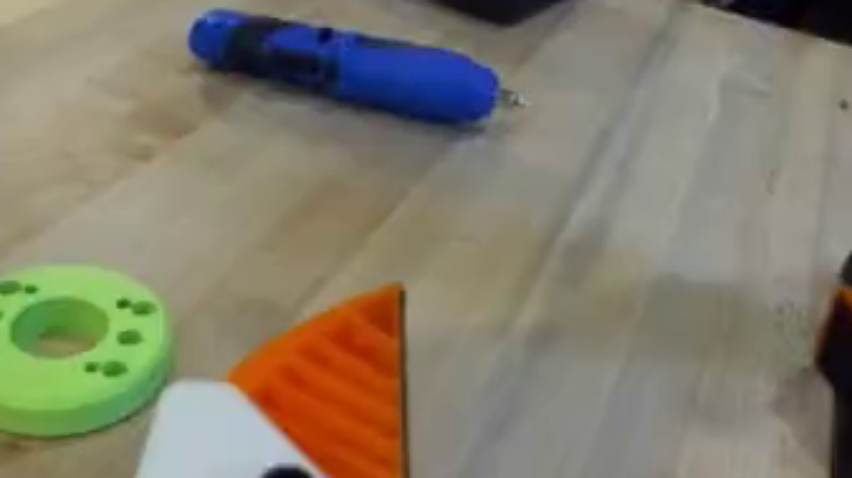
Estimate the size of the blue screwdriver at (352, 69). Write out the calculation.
Actual span ≈ 21.0 cm
Opposite edges: (187, 37), (500, 98)
Apparent span = √((500 - 187)² + (98 - 37)²) = 319 px
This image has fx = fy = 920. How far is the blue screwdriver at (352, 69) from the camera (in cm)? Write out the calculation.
Depth = focal length · actual span / apparent span = 920 · 21.0 / 319 = 60.6 cm
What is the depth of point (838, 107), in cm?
73.5
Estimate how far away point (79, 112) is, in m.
0.56
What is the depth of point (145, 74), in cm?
60.9
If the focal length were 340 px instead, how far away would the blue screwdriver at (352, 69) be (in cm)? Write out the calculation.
Depth = focal length · actual span / apparent span = 340 · 21.0 / 319 = 22.4 cm
